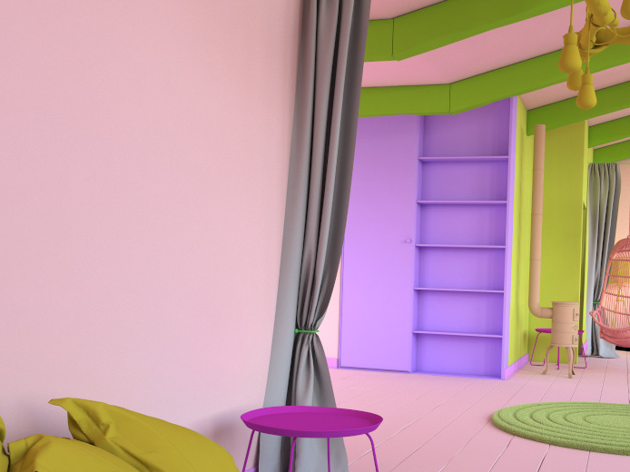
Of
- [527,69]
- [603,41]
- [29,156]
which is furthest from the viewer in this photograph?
[527,69]

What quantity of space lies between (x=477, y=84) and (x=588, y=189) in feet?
14.7

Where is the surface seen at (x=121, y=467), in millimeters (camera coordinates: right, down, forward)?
(-462, 552, 1929)

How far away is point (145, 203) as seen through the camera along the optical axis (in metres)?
3.01

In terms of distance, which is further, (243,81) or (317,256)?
(317,256)

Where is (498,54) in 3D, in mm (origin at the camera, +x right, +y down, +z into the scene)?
(1652, -1632, 7230)

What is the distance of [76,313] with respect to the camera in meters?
2.64

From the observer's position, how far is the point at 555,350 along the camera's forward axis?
10.2 metres

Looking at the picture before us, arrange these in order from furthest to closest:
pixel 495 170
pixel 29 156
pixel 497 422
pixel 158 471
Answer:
pixel 495 170 → pixel 497 422 → pixel 29 156 → pixel 158 471

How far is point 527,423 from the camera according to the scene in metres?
5.52

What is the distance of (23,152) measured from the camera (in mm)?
2418

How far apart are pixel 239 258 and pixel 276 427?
0.92 meters

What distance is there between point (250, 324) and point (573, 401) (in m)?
4.15

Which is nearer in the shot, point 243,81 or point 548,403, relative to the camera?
point 243,81

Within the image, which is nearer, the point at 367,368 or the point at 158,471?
the point at 158,471

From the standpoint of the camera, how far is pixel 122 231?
287cm

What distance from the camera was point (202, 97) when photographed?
11.1ft

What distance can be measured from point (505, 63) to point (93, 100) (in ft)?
18.2

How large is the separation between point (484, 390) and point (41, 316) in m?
5.64

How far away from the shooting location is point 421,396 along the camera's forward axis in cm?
703

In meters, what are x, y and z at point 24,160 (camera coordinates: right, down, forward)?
(-0.85, -0.22, 2.43)

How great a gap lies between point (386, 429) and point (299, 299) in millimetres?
1671

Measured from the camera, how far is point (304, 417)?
350cm
